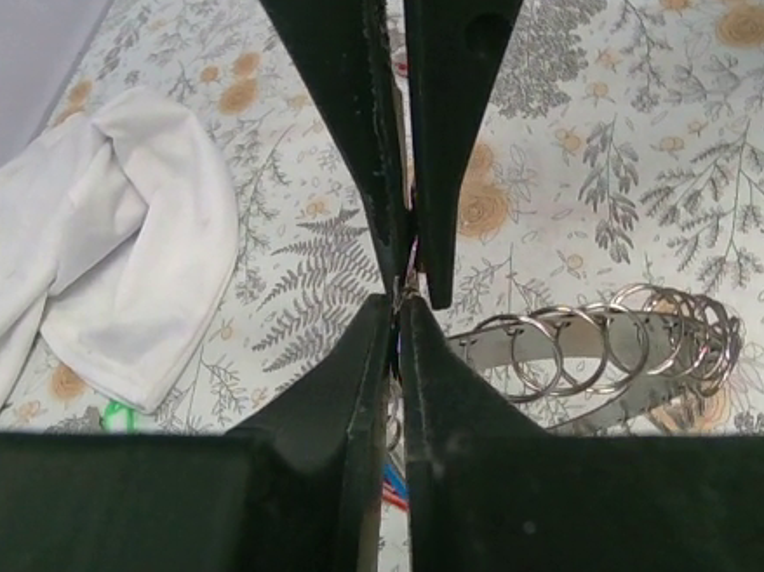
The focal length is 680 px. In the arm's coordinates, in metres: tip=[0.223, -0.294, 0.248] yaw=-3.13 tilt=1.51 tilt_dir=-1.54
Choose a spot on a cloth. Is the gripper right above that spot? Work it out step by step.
Cloth: pixel (98, 240)
Going straight down, the gripper lands at: (559, 529)
Gap right in the image ≈ -0.314 m
Gap up in the image ≈ 0.219 m
Image right, in the arm's axes = (cos(yaw), sin(yaw)) = (cos(-3.13), sin(-3.13)) = (-1.000, -0.012)
Image up, in the arm's axes = (-sin(yaw), cos(yaw)) = (0.012, -1.000)
Move = gap right × image right + gap up × image up = -0.314 × (-1.000, -0.012) + 0.219 × (0.012, -1.000) = (0.317, -0.215) m
Goal = tip + move = (0.223, -0.294) + (0.317, -0.215) = (0.540, -0.509) m
Distance to move = √(0.317² + (-0.215)²) = 0.383 m
Lined up (within 0.02 m)? 0.383 ≥ 0.02, so no
